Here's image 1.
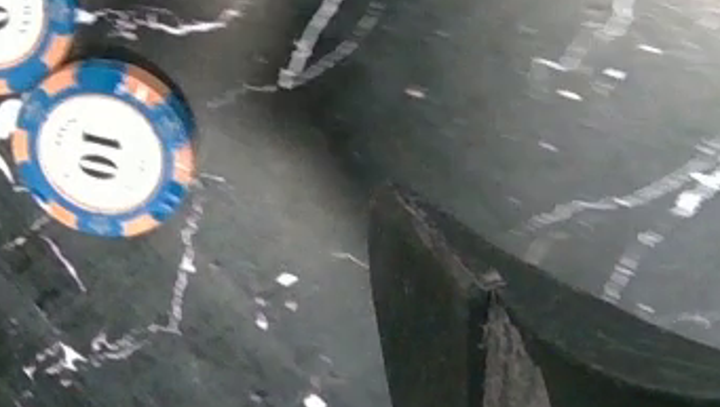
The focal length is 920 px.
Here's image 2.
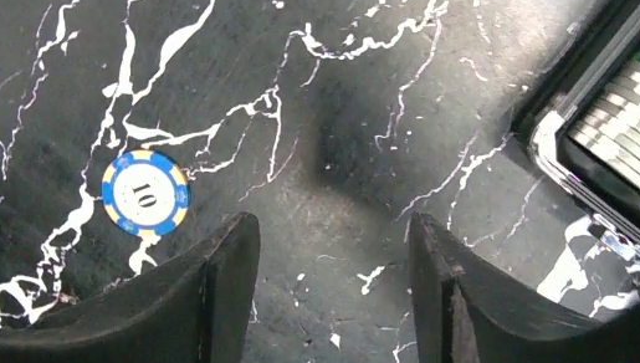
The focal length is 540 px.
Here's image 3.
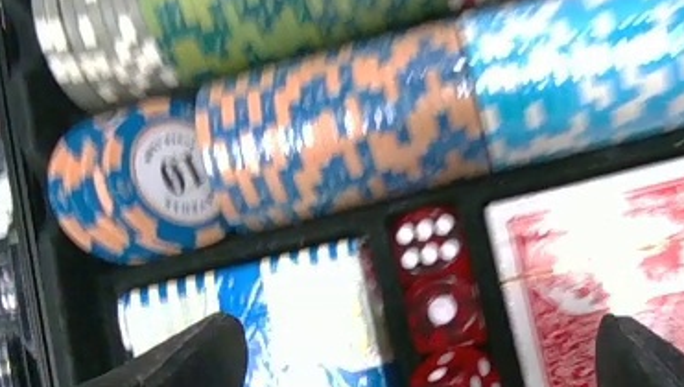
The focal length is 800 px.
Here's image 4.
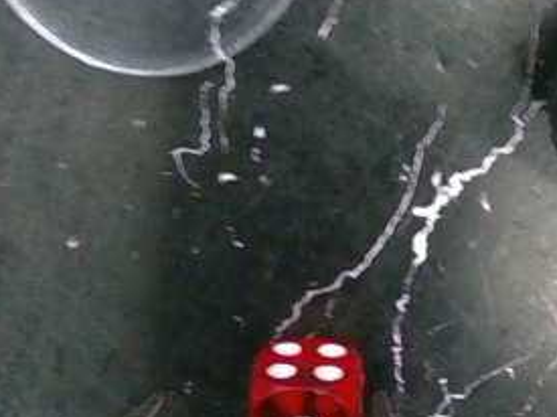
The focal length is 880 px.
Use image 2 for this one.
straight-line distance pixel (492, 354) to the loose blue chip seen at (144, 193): 21.1 centimeters.
